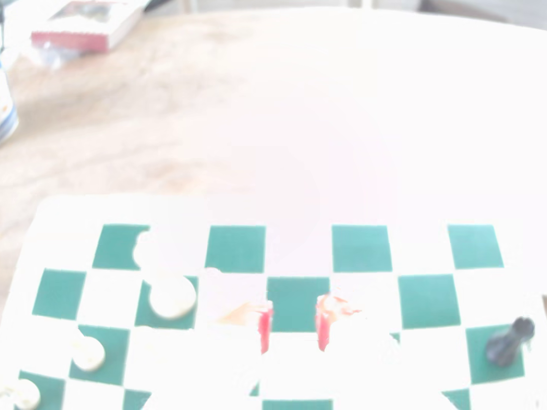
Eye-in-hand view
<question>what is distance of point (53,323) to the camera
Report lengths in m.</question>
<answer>0.254m</answer>
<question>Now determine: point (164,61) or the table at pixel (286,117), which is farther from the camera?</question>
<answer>point (164,61)</answer>
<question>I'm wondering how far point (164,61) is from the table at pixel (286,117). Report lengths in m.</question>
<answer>0.157m</answer>
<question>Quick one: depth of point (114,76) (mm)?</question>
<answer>429mm</answer>
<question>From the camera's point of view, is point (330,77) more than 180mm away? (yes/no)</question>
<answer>yes</answer>
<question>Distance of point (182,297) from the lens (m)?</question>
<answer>0.252m</answer>
